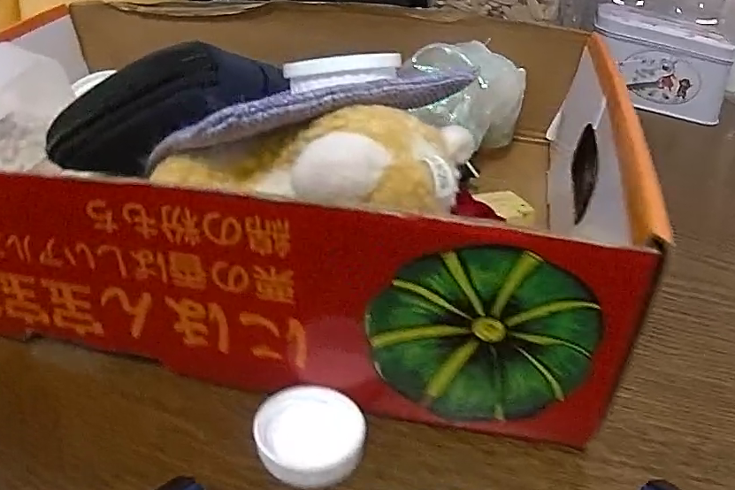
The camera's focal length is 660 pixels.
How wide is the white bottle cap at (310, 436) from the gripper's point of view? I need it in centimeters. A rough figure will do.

3 cm.

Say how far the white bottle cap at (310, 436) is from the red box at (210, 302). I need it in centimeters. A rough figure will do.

5 cm.

